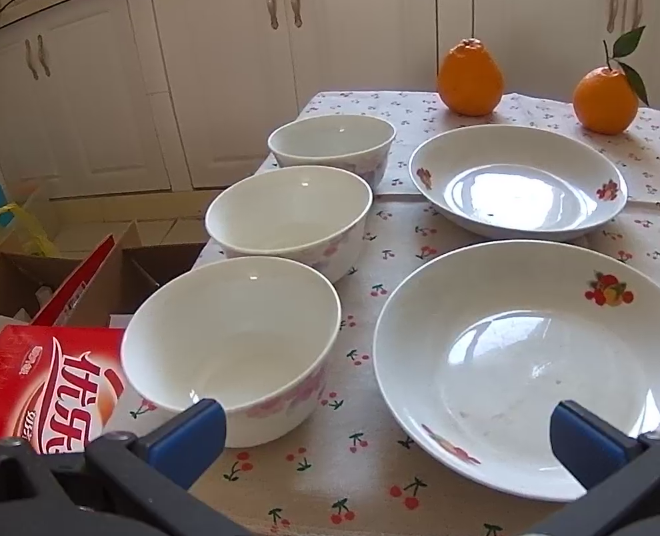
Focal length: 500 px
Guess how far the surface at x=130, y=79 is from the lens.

133.1 cm

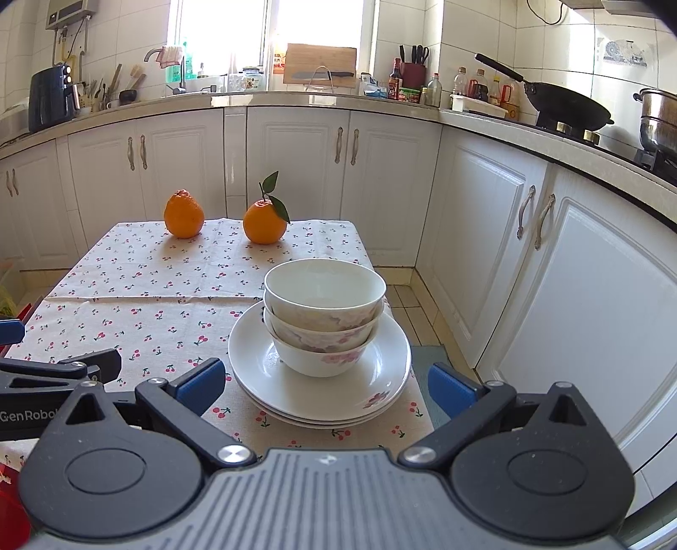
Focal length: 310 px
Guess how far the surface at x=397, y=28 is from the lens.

121.6 cm

